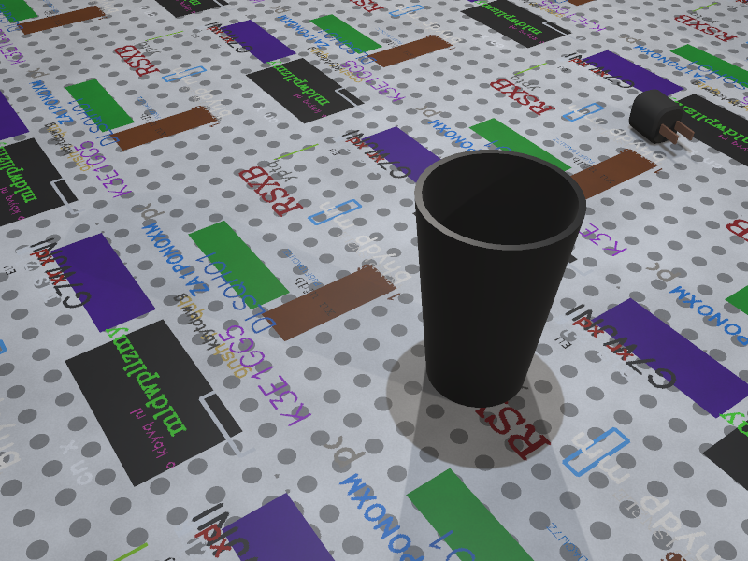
estimated depth of the spot at 440,182: 34.3 cm
estimated depth of the cup at 487,281: 30.9 cm
estimated depth of the plug at 658,118: 52.9 cm
